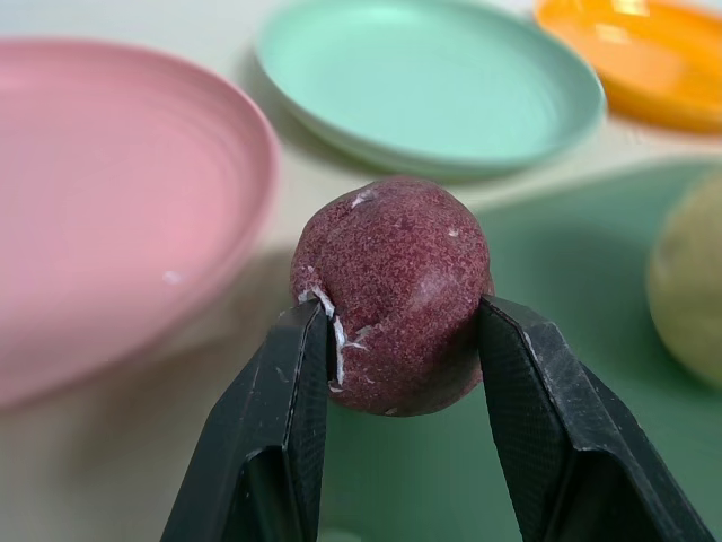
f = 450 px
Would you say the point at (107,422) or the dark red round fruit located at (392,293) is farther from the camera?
the point at (107,422)
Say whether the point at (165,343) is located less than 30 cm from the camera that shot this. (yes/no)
yes
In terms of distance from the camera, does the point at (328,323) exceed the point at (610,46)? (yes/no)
no
